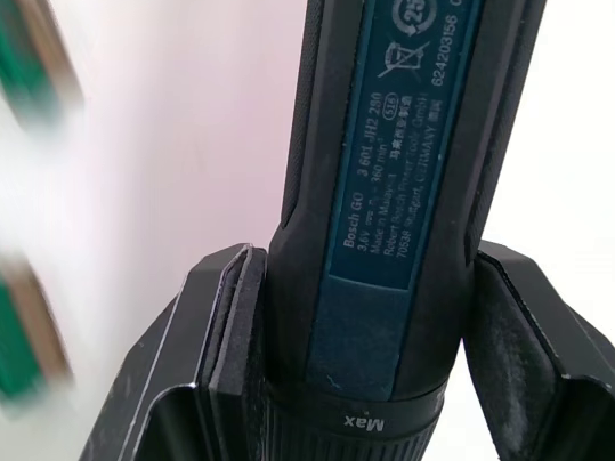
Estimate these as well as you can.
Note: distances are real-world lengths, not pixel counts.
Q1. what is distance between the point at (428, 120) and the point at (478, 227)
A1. It comes to 2.0 centimeters.

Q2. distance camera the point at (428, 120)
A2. Approximately 6.3 centimeters.

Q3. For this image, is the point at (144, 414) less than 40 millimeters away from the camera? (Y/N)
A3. N.

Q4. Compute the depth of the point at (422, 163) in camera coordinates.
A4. The point at (422, 163) sits about 6.5 centimeters away.

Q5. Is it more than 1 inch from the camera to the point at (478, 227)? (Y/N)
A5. Y.

